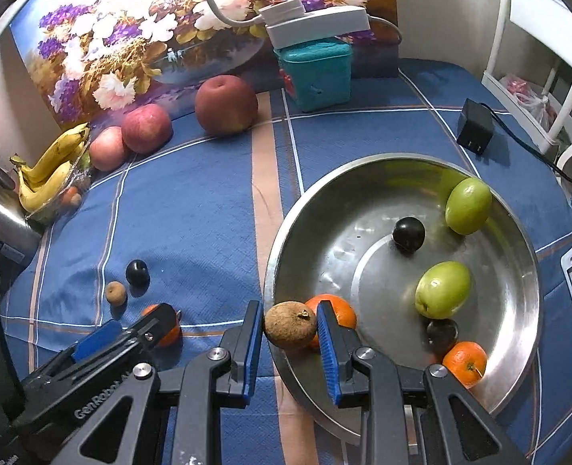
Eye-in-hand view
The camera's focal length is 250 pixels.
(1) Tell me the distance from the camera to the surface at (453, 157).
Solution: 22.2 centimetres
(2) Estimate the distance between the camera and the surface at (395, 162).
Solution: 19.2 centimetres
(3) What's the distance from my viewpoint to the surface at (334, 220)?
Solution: 20.2 centimetres
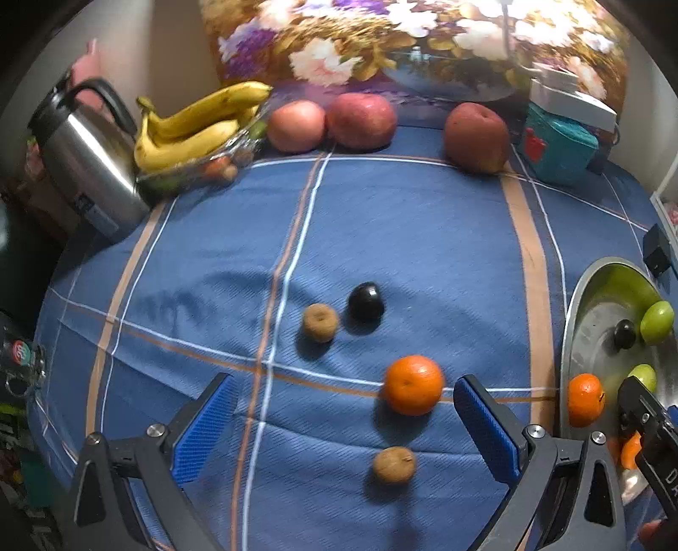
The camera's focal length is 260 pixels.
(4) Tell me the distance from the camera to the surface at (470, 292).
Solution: 17.8 centimetres
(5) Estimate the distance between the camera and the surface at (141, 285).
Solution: 23.1 centimetres
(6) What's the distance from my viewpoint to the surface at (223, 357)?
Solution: 18.6 centimetres
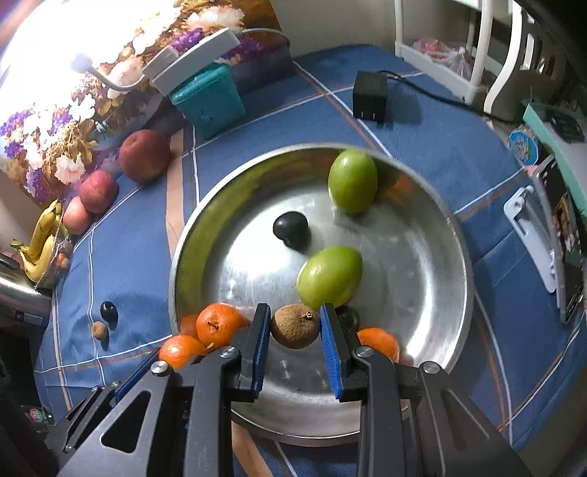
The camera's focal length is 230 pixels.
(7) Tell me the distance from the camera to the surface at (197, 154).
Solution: 25.8 centimetres
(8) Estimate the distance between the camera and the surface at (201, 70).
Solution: 19.5 centimetres
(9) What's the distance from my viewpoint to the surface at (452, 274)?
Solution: 13.2 centimetres
